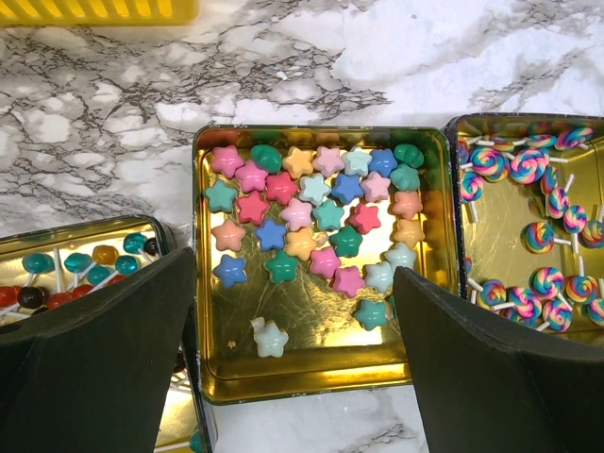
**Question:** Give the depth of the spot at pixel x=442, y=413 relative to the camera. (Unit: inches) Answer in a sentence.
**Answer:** Looking through the camera, the spot at pixel x=442, y=413 is about 3.8 in away.

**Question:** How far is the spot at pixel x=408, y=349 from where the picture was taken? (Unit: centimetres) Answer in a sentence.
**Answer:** The depth of the spot at pixel x=408, y=349 is 13.0 cm.

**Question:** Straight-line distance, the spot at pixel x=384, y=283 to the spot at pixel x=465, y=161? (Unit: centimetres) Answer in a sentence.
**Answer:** The distance of the spot at pixel x=384, y=283 from the spot at pixel x=465, y=161 is about 12.2 cm.

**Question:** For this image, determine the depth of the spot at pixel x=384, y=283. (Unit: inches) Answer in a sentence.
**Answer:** The distance between the lens and the spot at pixel x=384, y=283 is 10.8 in.

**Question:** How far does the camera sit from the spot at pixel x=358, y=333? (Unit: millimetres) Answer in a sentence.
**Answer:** From the lens, the spot at pixel x=358, y=333 is about 278 mm away.

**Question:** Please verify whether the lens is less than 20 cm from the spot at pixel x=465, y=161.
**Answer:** no

